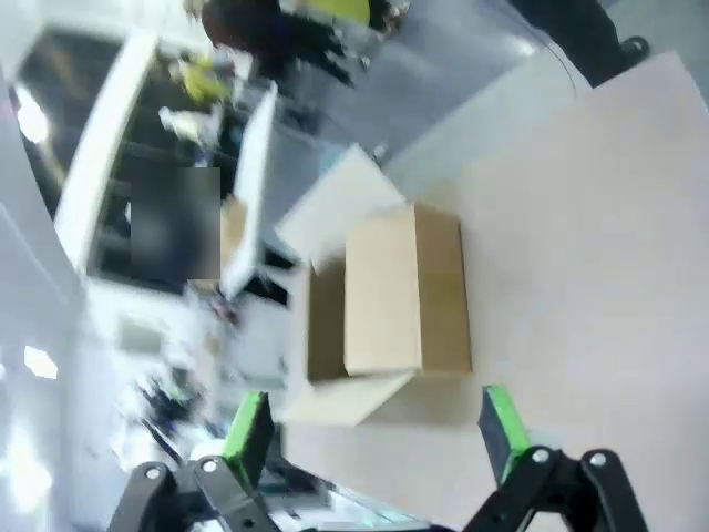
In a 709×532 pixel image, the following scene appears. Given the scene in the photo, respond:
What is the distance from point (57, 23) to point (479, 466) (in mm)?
6095

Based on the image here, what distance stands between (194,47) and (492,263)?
532.5 centimetres

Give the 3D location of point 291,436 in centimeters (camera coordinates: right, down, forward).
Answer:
(-17.9, 45.3, 106.6)

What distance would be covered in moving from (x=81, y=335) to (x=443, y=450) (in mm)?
5349

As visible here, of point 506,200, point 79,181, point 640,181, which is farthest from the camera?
point 79,181

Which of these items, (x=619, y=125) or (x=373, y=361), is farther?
(x=373, y=361)

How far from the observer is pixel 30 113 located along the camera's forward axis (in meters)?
2.944

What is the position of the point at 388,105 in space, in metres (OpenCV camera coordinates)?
(0.230, -1.181, 2.598)

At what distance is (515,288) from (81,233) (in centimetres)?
532.5

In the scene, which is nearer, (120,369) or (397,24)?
(397,24)

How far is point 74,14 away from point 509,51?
5176mm

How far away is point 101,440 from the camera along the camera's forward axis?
4.087 meters

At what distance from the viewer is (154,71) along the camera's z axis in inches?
168.12

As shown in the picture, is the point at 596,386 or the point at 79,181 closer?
the point at 596,386

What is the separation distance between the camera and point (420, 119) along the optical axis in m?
2.237

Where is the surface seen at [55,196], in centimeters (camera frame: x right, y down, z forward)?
(-389.2, -103.6, 410.7)

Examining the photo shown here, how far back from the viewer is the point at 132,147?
455.4 cm

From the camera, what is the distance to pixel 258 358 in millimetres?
3573

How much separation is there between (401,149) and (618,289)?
2125 mm

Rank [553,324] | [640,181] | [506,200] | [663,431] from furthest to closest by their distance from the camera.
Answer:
[506,200] → [553,324] → [640,181] → [663,431]

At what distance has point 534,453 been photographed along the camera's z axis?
92mm

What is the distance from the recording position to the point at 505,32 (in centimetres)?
166.4

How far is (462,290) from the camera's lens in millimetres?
600
